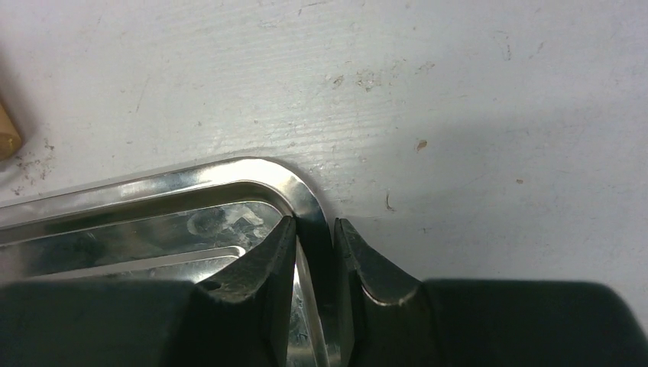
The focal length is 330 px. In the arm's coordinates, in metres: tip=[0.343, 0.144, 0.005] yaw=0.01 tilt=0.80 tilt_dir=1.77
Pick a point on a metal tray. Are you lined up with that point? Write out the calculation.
Metal tray: at (165, 225)
Spot straight below the gripper: (314, 223)
Error right in the image ≈ -0.077 m
Error up in the image ≈ -0.005 m
Image right, in the arm's axes = (cos(yaw), sin(yaw)) = (cos(0.01), sin(0.01)) = (1.000, 0.010)
Image up, in the arm's axes = (-sin(yaw), cos(yaw)) = (-0.010, 1.000)
Move = error right × image right + error up × image up = -0.077 × (1.000, 0.010) + (-0.005) × (-0.010, 1.000) = (-0.077, -0.006) m
Goal = tip + move = (0.343, 0.144) + (-0.077, -0.006) = (0.266, 0.138) m
Length of the move = √((-0.077)² + (-0.006)²) = 0.077 m
Lined up (within 0.02 m)? 0.077 ≥ 0.02, so no
